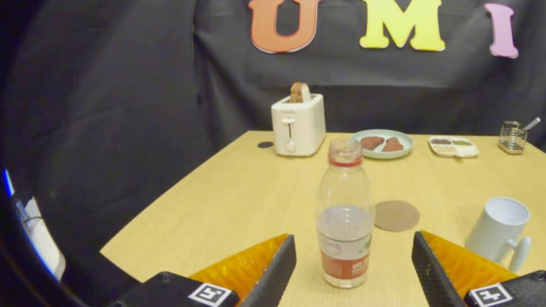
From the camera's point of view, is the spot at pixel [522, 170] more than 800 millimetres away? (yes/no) no
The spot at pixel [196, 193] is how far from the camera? 548 millimetres
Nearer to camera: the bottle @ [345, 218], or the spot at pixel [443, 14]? the bottle @ [345, 218]
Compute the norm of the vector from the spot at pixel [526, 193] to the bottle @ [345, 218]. 501 millimetres
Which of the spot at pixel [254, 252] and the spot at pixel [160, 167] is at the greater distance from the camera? the spot at pixel [160, 167]
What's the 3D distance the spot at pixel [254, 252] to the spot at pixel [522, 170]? 730 millimetres
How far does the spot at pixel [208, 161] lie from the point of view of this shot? 728 millimetres
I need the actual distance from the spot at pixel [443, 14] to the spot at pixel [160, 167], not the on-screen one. 1353 millimetres
